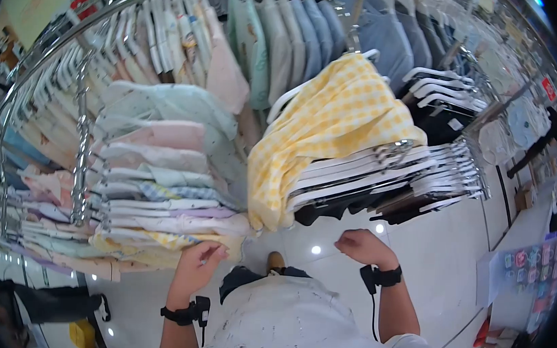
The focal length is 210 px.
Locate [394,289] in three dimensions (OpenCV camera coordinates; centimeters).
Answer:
(24.3, 23.9, 33.5)

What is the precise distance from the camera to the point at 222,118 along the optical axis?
515mm

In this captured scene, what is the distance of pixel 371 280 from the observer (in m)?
0.38

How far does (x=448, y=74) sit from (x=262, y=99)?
0.60 m

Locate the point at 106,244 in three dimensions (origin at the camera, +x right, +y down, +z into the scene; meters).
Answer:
(-0.380, 0.164, 0.328)

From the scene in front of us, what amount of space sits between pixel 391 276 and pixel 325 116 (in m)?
0.34

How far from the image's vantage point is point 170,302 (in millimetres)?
302

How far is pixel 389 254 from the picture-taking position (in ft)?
1.20

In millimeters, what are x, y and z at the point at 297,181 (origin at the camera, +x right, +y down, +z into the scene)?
(31, 12, 344)

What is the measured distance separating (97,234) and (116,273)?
1.079 ft

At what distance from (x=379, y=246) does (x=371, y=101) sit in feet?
0.95

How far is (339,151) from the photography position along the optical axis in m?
0.33

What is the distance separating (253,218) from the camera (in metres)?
0.50

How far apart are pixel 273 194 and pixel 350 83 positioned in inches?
8.09

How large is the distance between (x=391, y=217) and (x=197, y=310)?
0.78 metres

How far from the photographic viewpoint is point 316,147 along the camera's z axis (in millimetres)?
324

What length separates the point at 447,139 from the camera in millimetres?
482

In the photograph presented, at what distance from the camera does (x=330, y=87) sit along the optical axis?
0.977 feet
